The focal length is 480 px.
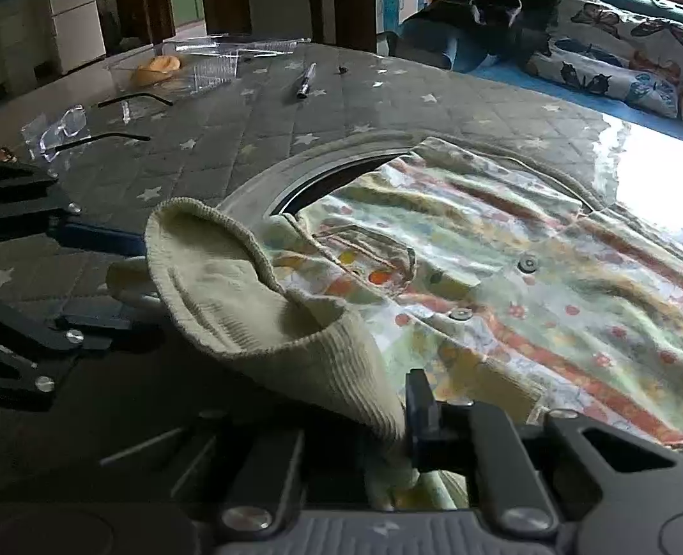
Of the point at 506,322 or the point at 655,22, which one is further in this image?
the point at 655,22

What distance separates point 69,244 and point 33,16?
15.819 ft

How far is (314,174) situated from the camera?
0.417 m

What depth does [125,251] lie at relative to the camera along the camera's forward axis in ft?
0.795

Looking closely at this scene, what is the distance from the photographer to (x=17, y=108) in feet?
10.192

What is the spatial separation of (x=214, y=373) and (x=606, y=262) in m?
0.266

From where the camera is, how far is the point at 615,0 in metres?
1.441

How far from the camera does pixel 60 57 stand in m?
3.467

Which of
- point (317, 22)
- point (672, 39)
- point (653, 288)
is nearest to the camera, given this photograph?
point (653, 288)

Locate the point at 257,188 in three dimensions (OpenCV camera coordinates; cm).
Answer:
(-7.4, -7.7, 40.5)

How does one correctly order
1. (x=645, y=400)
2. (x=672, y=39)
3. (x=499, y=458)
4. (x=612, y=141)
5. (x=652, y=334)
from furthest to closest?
(x=672, y=39) → (x=612, y=141) → (x=652, y=334) → (x=645, y=400) → (x=499, y=458)

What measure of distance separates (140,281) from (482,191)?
0.273 m

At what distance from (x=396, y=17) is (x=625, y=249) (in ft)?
11.660

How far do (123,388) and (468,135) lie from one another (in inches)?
15.25

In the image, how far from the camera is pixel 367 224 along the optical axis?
35.0 cm

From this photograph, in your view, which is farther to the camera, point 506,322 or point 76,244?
point 506,322

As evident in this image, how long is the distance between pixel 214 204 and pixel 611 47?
1.735 m

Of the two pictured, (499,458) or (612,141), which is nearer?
(499,458)

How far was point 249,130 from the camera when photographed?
19.52 inches

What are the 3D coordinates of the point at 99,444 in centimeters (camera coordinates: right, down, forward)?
(-13.1, 8.9, 22.0)

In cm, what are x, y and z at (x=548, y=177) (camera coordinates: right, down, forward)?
(18.5, -9.0, 39.1)

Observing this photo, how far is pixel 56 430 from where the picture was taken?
227 millimetres

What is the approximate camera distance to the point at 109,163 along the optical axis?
47.2cm
